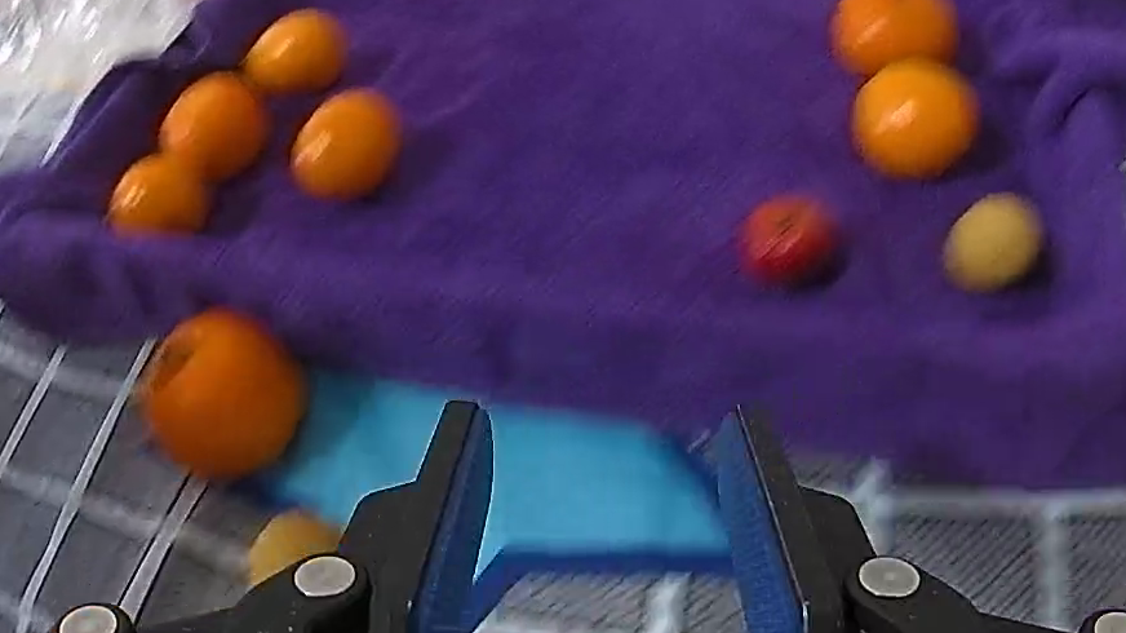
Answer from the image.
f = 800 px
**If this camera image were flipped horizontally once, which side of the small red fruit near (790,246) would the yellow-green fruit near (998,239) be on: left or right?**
left

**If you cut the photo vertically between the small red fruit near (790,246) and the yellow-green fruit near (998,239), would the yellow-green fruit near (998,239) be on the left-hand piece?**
no

